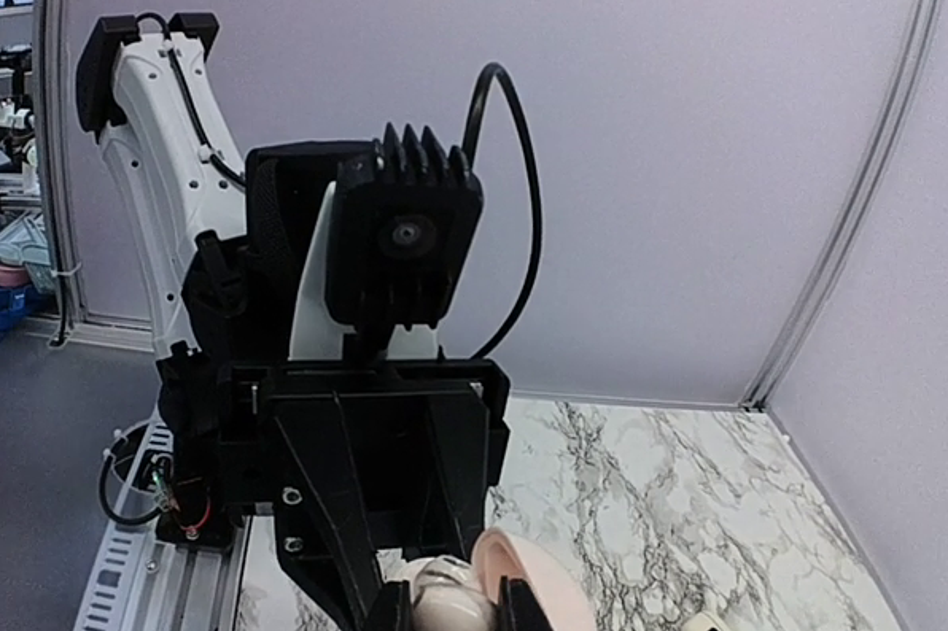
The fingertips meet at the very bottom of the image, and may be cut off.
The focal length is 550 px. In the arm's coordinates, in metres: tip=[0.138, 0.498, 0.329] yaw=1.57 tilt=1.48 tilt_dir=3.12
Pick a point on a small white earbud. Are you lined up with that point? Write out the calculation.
Small white earbud: pixel (452, 612)
Where the gripper would land if it went straight down: (457, 604)
Offset right in the image ≈ -0.003 m
Offset up in the image ≈ -0.005 m
Image right, in the arm's axes = (cos(yaw), sin(yaw)) = (cos(1.57), sin(1.57)) = (0.001, 1.000)
Image up, in the arm's axes = (-sin(yaw), cos(yaw)) = (-1.000, 0.001)
Move = offset right × image right + offset up × image up = -0.003 × (0.001, 1.000) + (-0.005) × (-1.000, 0.001) = (0.005, -0.003) m
Goal = tip + move = (0.138, 0.498) + (0.005, -0.003) = (0.143, 0.495) m
Length of the move = √(0.005² + (-0.003)²) = 0.006 m
Lined up (within 0.02 m)? 0.006 < 0.02, so yes
